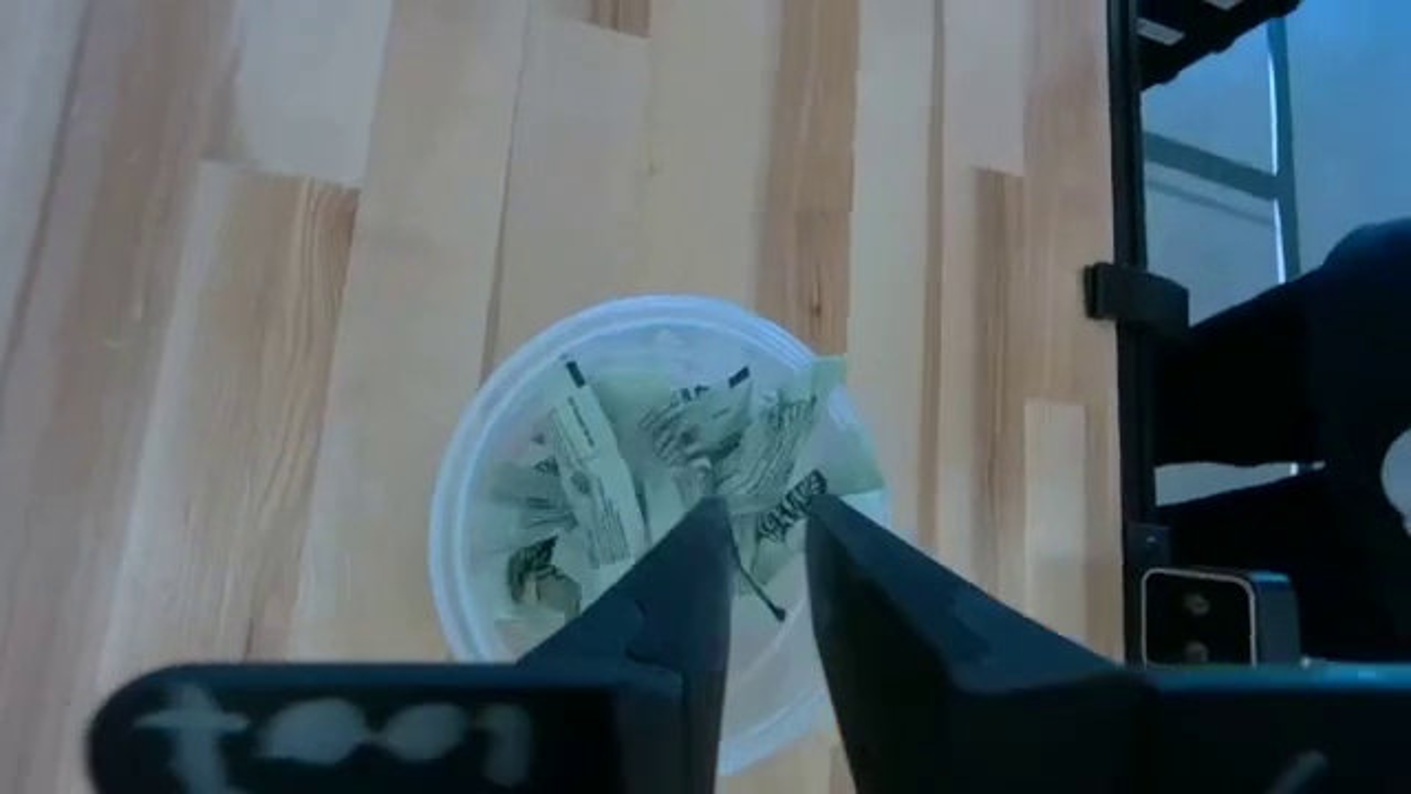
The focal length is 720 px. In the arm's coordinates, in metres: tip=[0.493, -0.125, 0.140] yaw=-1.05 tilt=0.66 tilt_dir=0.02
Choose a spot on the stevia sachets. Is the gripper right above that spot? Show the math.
Stevia sachets: at (664, 451)
Going straight down, the gripper lands at: (595, 549)
Error right in the image ≈ 0.005 m
Error up in the image ≈ 0.024 m
Image right, in the arm's axes = (cos(yaw), sin(yaw)) = (cos(-1.05), sin(-1.05)) = (0.498, -0.867)
Image up, in the arm's axes = (-sin(yaw), cos(yaw)) = (0.867, 0.498)
Move = error right × image right + error up × image up = 0.005 × (0.498, -0.867) + 0.024 × (0.867, 0.498) = (0.023, 0.008) m
New position = tip + move = (0.493, -0.125) + (0.023, 0.008) = (0.516, -0.117) m
Distance to move = √(0.023² + 0.008²) = 0.024 m
Lined up (within 0.02 m)? 0.024 ≥ 0.02, so no
